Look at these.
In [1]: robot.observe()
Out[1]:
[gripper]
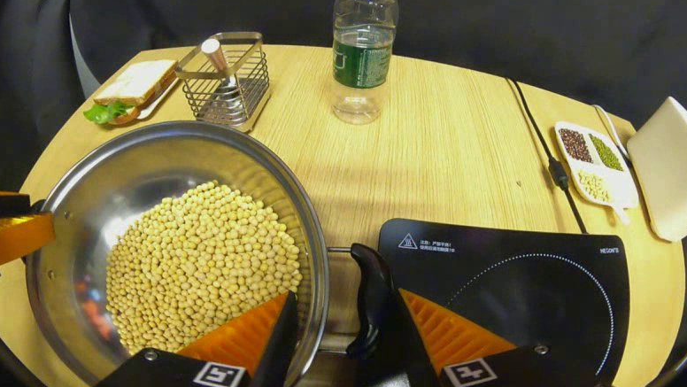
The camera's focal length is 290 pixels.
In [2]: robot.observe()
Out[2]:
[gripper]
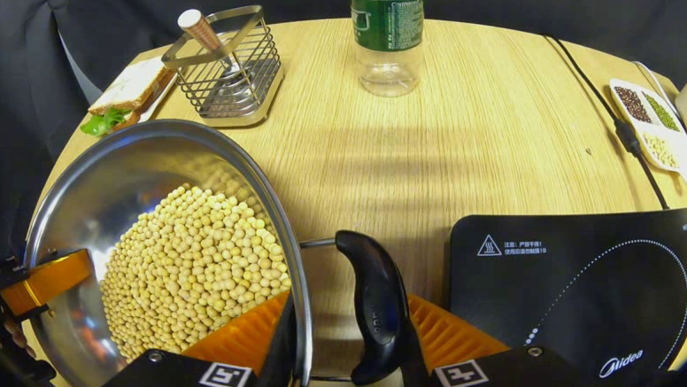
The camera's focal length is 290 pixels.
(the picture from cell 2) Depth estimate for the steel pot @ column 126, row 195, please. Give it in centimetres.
approximately 19.4 centimetres
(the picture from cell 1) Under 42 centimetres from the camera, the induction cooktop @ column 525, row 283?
yes
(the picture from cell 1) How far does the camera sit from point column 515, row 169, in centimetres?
approximately 29.9 centimetres
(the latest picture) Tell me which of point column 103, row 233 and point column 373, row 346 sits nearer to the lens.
point column 373, row 346
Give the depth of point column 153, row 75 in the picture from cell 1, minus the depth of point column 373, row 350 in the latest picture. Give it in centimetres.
19.2 centimetres
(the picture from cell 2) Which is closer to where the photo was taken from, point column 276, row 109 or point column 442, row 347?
point column 442, row 347
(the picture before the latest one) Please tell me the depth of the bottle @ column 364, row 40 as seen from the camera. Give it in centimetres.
approximately 22.5 centimetres
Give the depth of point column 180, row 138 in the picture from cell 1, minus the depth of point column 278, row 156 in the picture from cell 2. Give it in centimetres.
-3.9 centimetres
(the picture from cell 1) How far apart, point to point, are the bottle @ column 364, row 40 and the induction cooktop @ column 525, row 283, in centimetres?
approximately 27.3 centimetres
